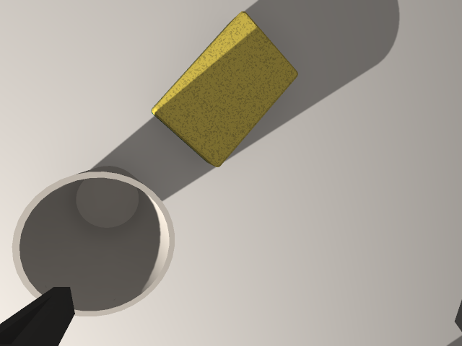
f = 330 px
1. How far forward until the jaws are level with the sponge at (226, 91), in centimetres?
19.2 cm
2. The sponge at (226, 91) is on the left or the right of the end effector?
left
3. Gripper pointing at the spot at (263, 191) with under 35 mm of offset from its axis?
no
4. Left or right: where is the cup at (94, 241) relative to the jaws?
left
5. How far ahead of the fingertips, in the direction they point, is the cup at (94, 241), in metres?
0.139 m
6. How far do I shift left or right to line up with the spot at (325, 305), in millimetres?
right: 91 mm
